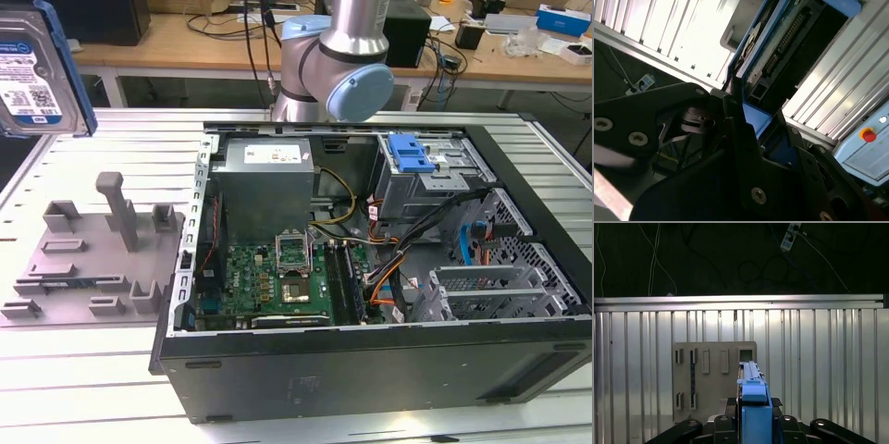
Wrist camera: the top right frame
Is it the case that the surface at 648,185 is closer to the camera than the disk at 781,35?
Yes
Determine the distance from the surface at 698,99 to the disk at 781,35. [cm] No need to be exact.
6 cm
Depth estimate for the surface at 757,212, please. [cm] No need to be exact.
6 cm
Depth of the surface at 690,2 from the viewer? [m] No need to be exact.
0.39 m
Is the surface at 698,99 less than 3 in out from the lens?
No
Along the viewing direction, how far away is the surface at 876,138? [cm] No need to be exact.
50 cm
